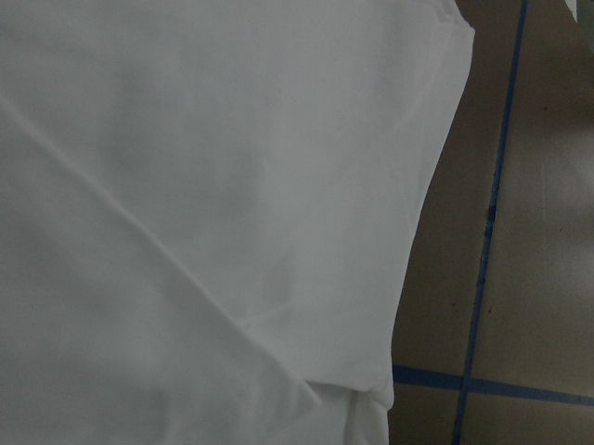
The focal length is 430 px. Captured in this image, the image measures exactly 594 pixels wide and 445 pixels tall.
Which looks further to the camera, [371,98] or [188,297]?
[371,98]

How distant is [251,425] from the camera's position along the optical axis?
0.19 meters

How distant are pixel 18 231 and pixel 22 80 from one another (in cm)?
4.6

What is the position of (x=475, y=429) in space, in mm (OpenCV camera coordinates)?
(134, 157, 322)

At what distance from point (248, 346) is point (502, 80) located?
0.31 m

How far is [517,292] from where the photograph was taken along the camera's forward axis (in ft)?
1.22

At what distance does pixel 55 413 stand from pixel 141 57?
0.12 m

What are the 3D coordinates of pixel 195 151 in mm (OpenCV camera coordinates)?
(-40, -27, 168)

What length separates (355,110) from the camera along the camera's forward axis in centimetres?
23.2

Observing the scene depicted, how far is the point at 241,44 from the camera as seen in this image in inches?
7.21

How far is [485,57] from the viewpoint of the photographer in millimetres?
335

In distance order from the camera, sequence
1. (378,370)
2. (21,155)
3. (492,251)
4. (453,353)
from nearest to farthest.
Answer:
(21,155)
(378,370)
(453,353)
(492,251)

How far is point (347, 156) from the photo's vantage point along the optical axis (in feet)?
0.74

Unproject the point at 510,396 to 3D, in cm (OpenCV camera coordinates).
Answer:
(18.1, 14.9, 36.4)

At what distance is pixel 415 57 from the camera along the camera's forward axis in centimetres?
26.9

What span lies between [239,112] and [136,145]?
0.05m

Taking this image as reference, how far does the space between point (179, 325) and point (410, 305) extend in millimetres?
156

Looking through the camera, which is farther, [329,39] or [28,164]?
[329,39]

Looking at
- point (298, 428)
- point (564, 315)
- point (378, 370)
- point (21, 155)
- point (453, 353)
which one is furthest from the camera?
point (564, 315)

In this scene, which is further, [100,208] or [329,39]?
[329,39]

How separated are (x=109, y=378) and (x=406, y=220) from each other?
183 mm

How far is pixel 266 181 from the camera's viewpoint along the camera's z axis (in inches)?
7.53

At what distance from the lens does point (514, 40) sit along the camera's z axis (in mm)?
371
